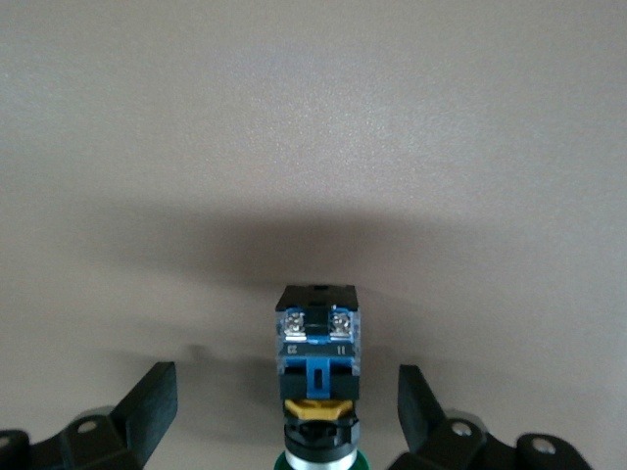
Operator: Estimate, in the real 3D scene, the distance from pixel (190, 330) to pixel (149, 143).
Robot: Roughly 83 mm.
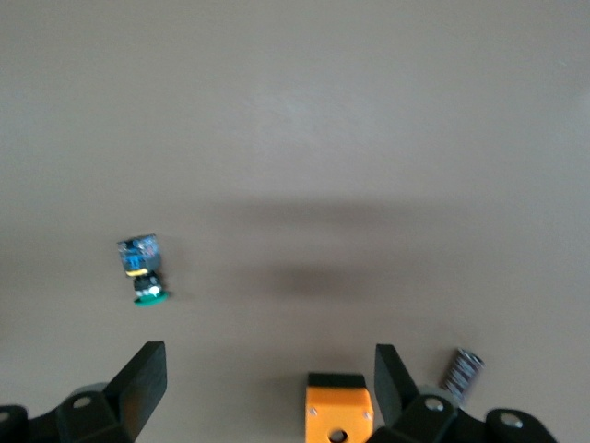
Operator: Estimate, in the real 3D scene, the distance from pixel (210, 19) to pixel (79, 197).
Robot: Roughly 254 mm.
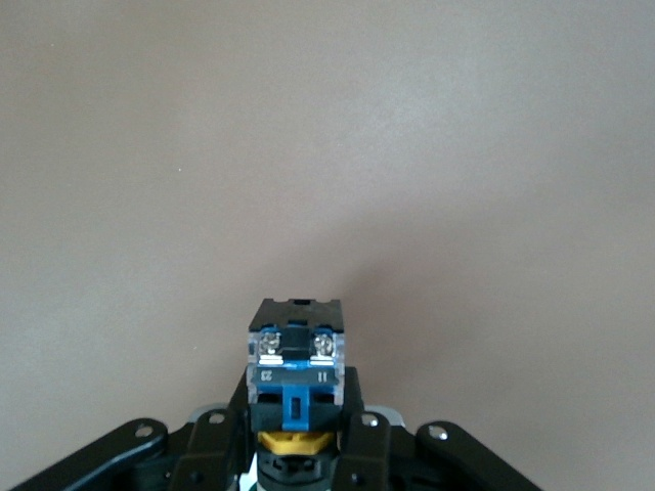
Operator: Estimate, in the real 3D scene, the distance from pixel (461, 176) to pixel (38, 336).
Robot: Roughly 427 mm.
